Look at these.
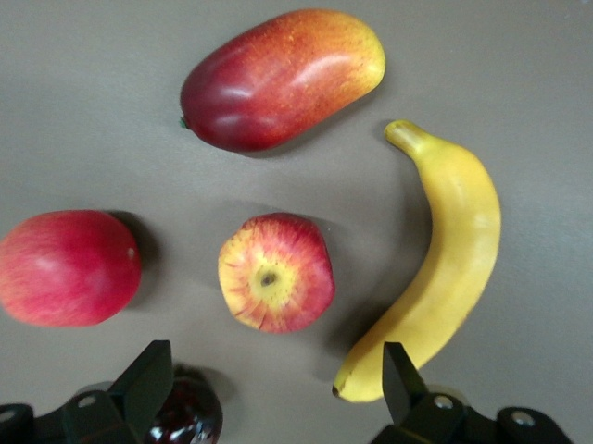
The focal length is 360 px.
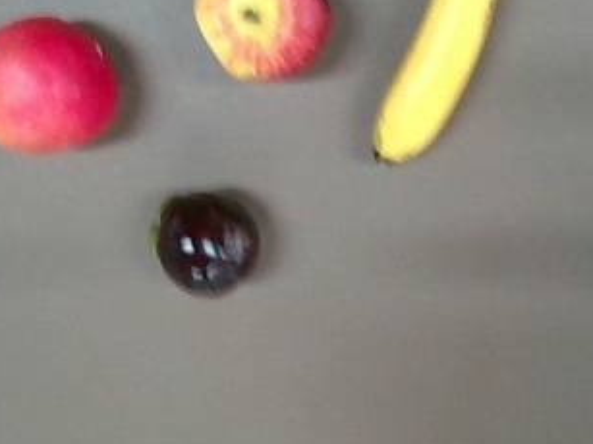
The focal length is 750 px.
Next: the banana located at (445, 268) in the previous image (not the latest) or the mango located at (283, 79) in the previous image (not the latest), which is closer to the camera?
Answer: the mango
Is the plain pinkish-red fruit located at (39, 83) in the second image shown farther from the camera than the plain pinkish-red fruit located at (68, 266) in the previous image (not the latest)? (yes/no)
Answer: yes
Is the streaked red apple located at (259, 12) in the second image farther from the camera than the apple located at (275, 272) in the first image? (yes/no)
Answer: yes
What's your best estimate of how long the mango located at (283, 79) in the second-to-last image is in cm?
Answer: 11.4 centimeters
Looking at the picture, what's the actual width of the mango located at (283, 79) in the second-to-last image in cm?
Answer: 6.1 centimeters
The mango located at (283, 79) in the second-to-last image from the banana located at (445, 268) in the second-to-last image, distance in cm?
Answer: 14.5 centimeters
